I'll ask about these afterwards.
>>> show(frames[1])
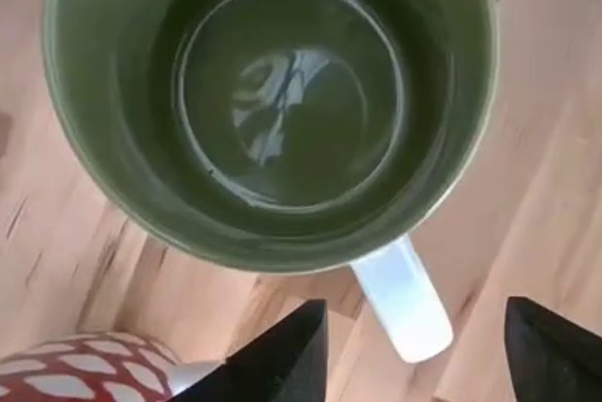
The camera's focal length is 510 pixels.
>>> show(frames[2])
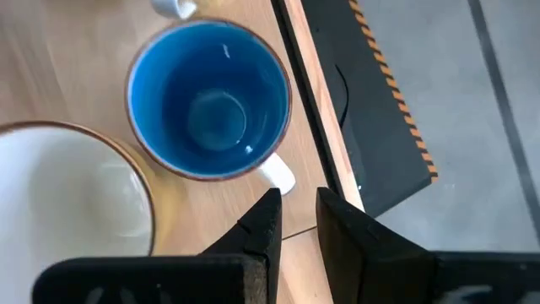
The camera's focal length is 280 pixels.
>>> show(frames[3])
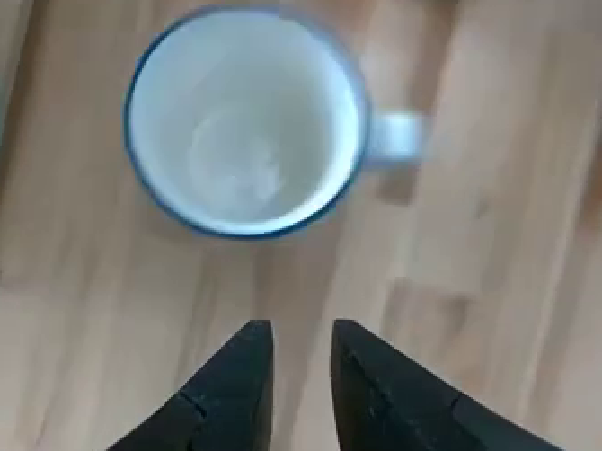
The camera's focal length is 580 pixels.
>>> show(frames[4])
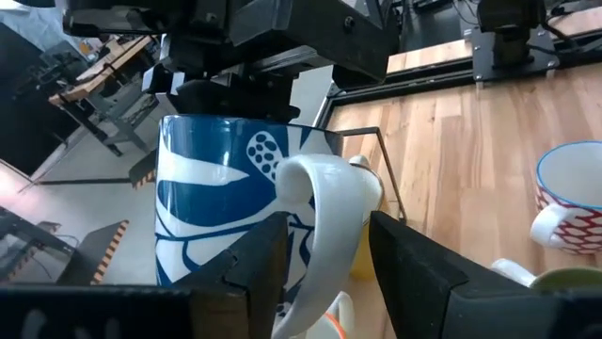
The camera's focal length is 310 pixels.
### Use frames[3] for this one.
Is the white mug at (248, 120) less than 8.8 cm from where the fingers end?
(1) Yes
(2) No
2

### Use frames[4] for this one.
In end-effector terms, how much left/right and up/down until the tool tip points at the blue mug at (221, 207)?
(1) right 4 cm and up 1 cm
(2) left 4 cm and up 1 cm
2

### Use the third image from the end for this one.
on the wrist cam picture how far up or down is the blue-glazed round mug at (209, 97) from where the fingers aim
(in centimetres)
up 2 cm

